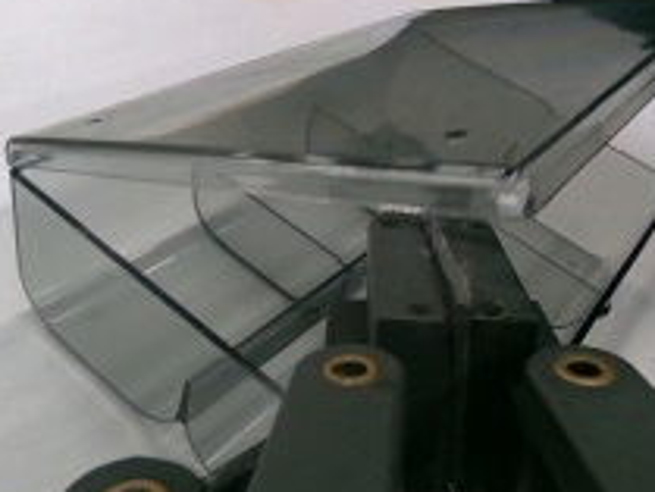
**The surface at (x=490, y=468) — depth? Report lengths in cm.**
8.0 centimeters

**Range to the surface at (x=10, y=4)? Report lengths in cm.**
30.6 centimeters

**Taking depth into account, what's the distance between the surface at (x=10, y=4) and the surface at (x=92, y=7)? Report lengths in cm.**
3.5 centimeters

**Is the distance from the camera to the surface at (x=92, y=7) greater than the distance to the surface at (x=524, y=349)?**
yes

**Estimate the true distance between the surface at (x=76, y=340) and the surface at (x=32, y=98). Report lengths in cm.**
12.1 centimeters

